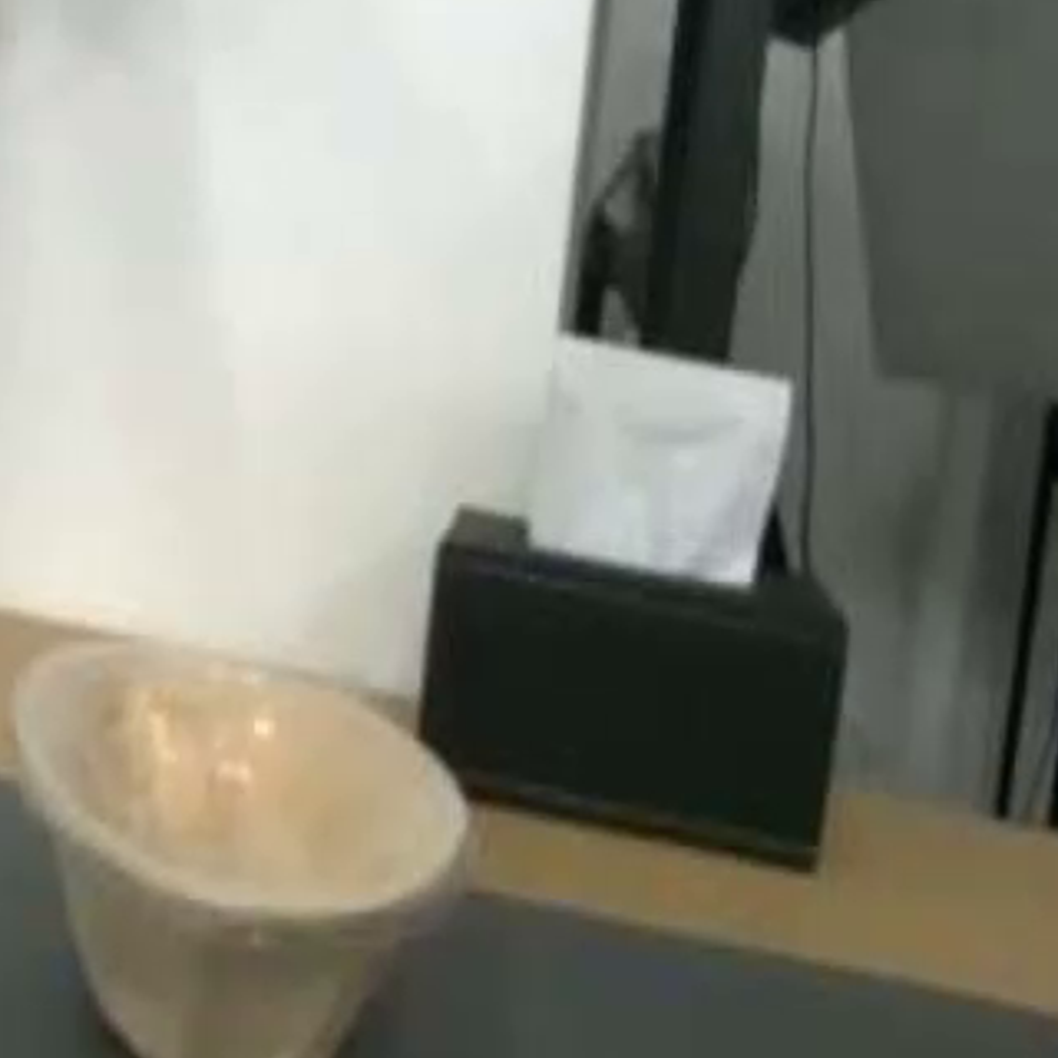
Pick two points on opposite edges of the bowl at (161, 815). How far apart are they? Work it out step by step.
Physical size ≈ 14.6 cm
Edges: (10, 703), (382, 978)
Apparent size = √((382 − 10)² + (978 − 703)²) = 463 px
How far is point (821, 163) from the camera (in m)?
2.837
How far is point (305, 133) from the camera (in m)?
0.917
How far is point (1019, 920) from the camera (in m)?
0.739
